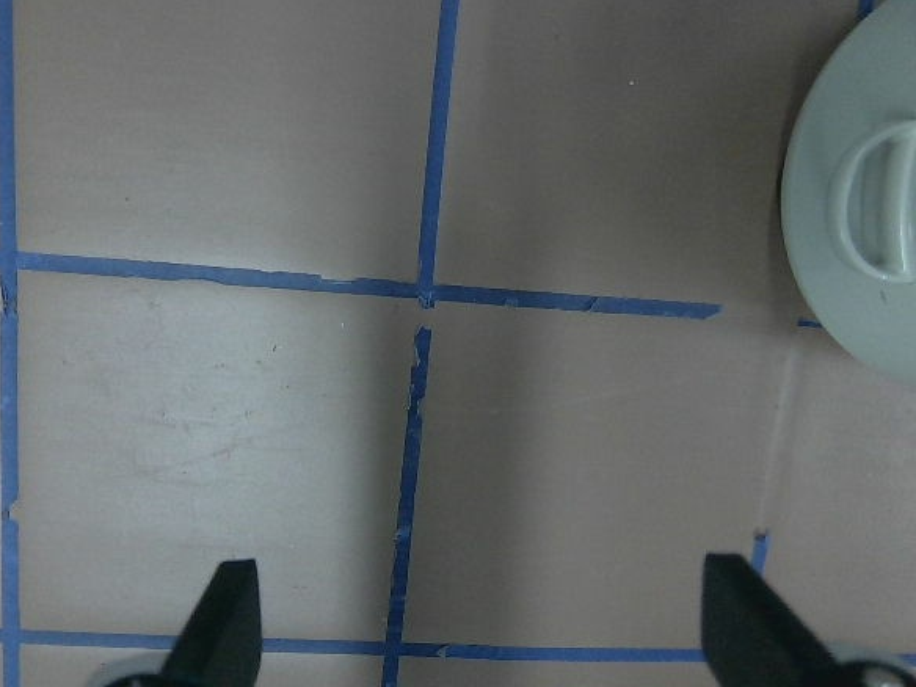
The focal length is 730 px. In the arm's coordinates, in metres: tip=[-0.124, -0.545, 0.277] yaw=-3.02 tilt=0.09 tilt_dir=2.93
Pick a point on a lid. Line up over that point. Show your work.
Lid: pixel (850, 154)
Going straight down, the gripper lands at: (401, 342)
Gap right in the picture ≈ 0.194 m
Gap up in the picture ≈ 0.099 m
Picture right, in the arm's axes = (cos(yaw), sin(yaw)) = (cos(-3.02), sin(-3.02)) = (-0.993, -0.121)
Picture up, in the arm's axes = (-sin(yaw), cos(yaw)) = (0.121, -0.993)
Move = gap right × picture right + gap up × picture up = 0.194 × (-0.993, -0.121) + 0.099 × (0.121, -0.993) = (-0.181, -0.122) m
Goal = tip + move = (-0.124, -0.545) + (-0.181, -0.122) = (-0.305, -0.667) m
Length of the move = √((-0.181)² + (-0.122)²) = 0.218 m
Lined up before moving (within 0.02 m)? 0.218 ≥ 0.02, so no
